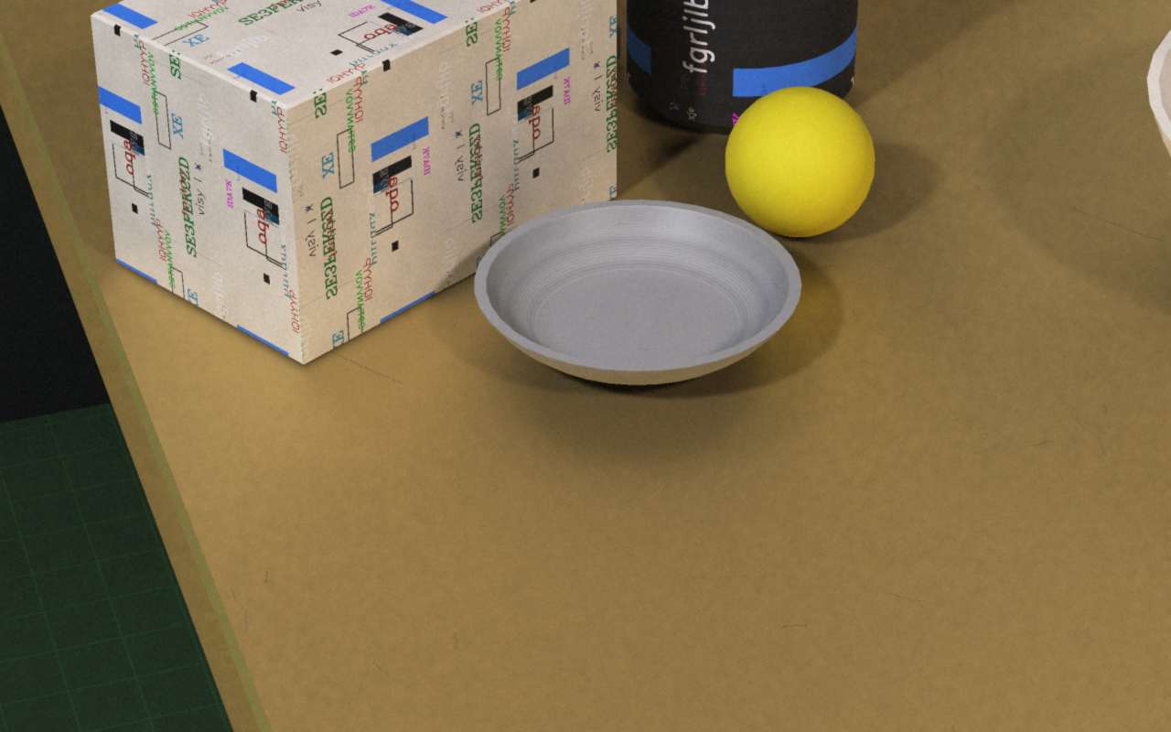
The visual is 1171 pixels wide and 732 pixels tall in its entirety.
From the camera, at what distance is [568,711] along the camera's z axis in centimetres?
65.8

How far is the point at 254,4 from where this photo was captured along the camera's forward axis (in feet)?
2.551

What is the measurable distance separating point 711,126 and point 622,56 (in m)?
0.058

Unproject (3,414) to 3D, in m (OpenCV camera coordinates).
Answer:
(-0.405, 0.033, 2.137)

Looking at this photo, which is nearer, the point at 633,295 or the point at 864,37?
the point at 633,295

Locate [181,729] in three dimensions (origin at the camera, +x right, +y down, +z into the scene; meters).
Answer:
(-0.244, 0.220, 1.861)

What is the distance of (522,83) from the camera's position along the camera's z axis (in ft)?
2.603

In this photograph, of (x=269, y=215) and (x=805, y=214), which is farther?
(x=805, y=214)

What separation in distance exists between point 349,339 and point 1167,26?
29.3 cm

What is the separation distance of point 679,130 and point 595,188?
5.1 cm

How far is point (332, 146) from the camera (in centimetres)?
74.9

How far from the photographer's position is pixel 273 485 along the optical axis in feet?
2.392

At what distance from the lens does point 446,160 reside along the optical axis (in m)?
0.783

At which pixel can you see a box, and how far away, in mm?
[344,147], 752 mm

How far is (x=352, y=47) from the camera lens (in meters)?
0.757

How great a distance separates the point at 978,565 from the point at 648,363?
0.108m

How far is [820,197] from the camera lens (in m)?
0.801

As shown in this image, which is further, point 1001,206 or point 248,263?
point 1001,206
